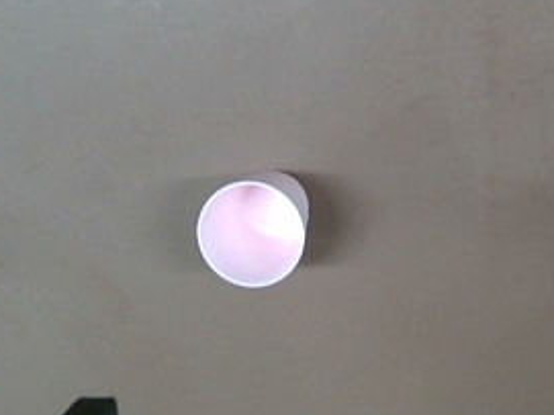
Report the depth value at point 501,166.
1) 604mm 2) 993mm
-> 1)
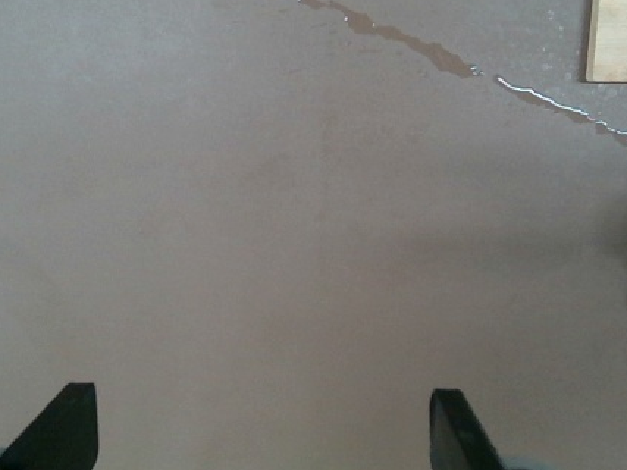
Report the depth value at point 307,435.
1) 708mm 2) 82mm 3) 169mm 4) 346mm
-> 1)
